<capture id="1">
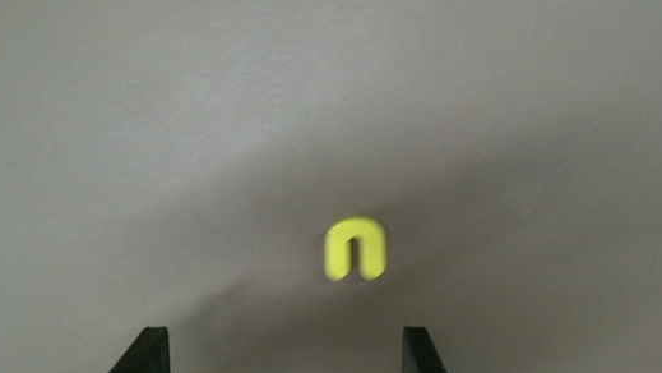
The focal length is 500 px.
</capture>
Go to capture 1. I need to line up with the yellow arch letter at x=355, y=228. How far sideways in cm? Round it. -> About 3 centimeters right.
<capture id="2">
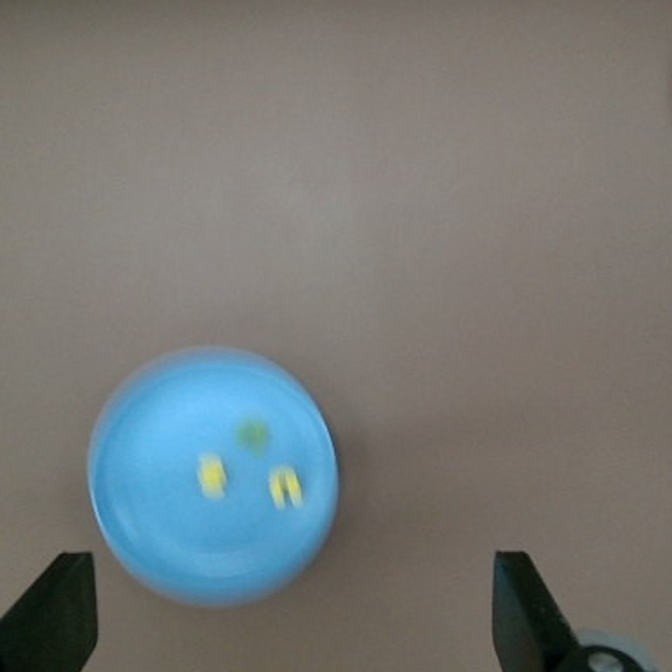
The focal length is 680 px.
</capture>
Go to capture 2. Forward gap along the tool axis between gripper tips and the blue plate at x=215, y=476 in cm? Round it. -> About 39 centimeters.
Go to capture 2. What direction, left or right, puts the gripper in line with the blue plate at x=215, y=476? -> Looks like left.
